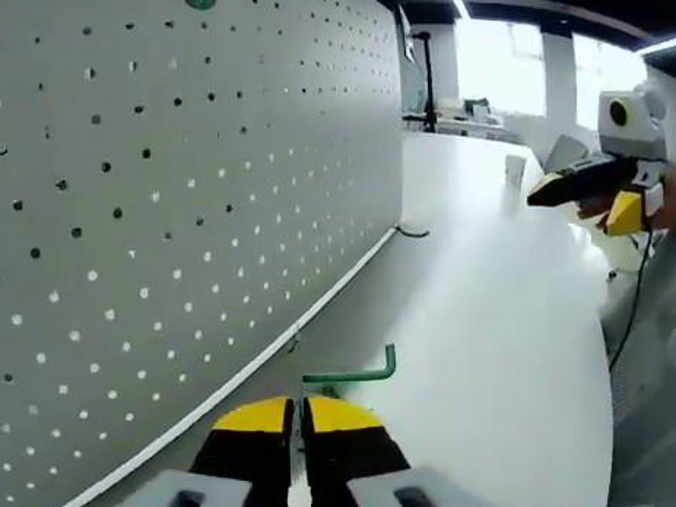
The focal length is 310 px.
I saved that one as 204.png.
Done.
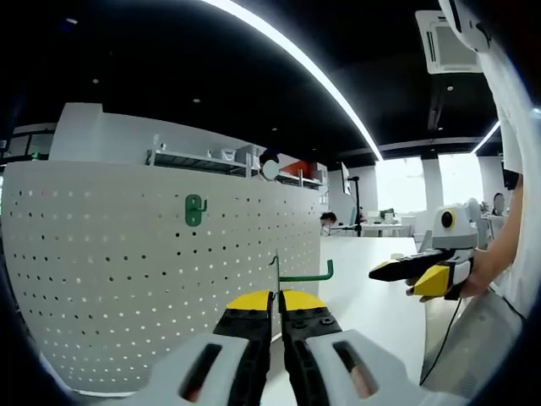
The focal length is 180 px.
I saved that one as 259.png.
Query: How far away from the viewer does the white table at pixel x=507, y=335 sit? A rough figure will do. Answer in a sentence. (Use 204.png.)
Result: The estimated depth of the white table at pixel x=507, y=335 from the camera is 29cm.
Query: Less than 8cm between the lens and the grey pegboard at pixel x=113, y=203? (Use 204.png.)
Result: Nope
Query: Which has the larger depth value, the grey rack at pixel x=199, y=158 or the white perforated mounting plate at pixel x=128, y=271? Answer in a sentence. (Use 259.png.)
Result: Seen from the camera, of the grey rack at pixel x=199, y=158 and the white perforated mounting plate at pixel x=128, y=271 the further one is the grey rack.
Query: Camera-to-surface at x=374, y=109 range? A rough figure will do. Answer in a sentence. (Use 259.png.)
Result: Measured from the camera, the surface at x=374, y=109 is 267cm away.
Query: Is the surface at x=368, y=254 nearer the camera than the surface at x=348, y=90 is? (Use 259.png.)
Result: Yep
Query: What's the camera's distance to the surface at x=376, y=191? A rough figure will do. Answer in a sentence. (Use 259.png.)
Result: The surface at x=376, y=191 sits 509cm from the camera.
